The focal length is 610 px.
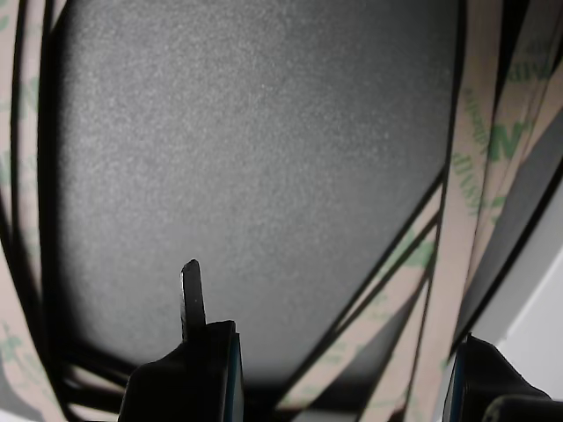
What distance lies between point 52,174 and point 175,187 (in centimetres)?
4.5

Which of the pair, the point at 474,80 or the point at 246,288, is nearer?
the point at 474,80

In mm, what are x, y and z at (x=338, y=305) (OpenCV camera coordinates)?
(18, 31, 232)

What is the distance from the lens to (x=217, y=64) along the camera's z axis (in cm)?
18.1

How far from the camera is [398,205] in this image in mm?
209

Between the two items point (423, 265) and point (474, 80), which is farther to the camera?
point (423, 265)

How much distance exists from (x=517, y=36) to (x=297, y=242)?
108mm

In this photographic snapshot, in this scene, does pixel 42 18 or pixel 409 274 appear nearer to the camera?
pixel 42 18

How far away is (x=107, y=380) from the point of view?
243 mm

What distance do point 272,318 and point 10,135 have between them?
12.2 cm

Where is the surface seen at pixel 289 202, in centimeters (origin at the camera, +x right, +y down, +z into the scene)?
(-0.1, -0.8, 20.8)

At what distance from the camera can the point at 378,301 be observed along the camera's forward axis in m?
0.220

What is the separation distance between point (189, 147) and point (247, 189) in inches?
0.97

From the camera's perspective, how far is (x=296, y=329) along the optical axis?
0.238 m

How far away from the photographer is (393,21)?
174 millimetres

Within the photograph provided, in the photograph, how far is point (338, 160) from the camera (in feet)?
0.655

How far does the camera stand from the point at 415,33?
0.176 metres

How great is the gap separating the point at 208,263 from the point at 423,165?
8.5 cm

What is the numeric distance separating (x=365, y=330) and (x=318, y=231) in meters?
0.043

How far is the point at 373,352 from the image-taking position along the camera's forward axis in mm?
232

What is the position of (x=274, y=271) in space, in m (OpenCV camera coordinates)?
(-0.006, 0.017, 0.223)
